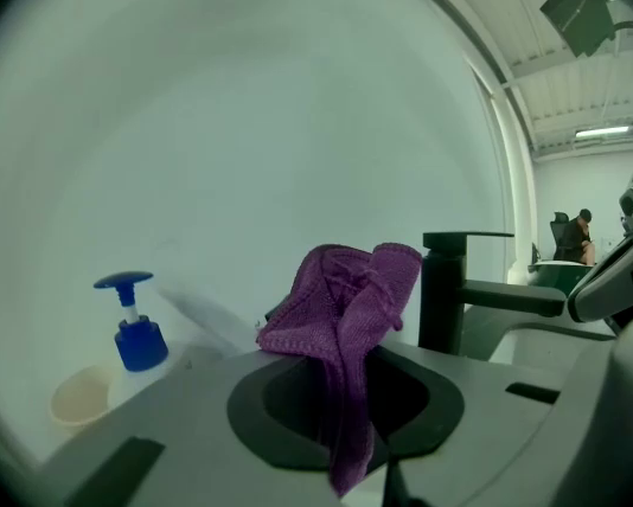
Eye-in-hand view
1. Between pixel column 497, row 216 and pixel column 181, row 248, what's closest to the camera?
(A) pixel column 181, row 248
(B) pixel column 497, row 216
A
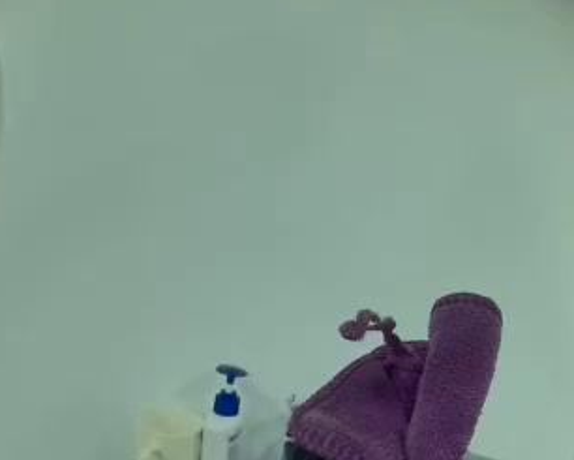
2. Between pixel column 196, row 183 and the cloth seen at column 424, row 434, what's closest to the camera?
(A) pixel column 196, row 183
(B) the cloth seen at column 424, row 434
B
